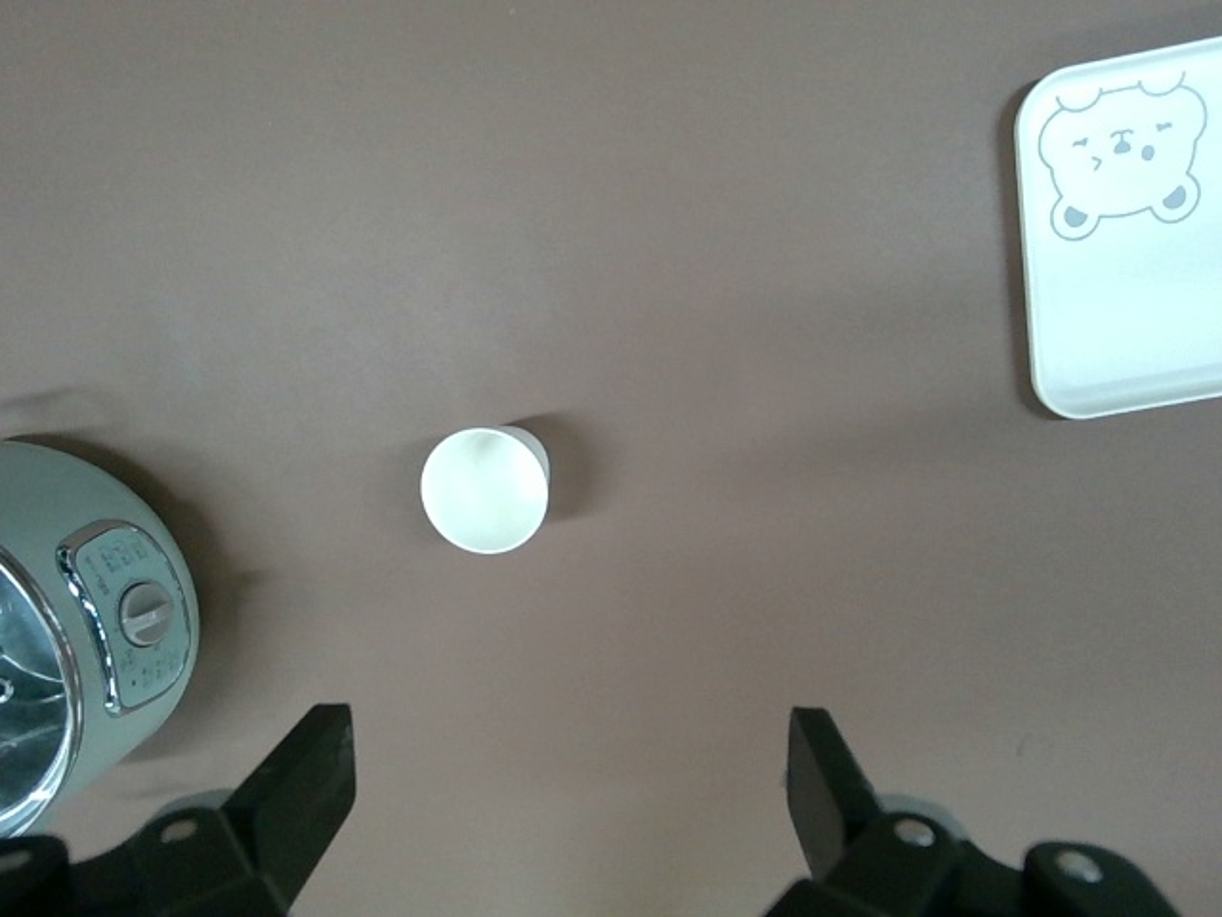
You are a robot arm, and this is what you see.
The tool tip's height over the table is 0.363 m.
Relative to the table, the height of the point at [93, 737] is 0.122 m.
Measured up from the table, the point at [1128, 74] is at 0.000 m.
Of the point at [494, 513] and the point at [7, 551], the point at [7, 551] is higher.
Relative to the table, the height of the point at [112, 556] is 0.083 m.
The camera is 0.511 m above the table.
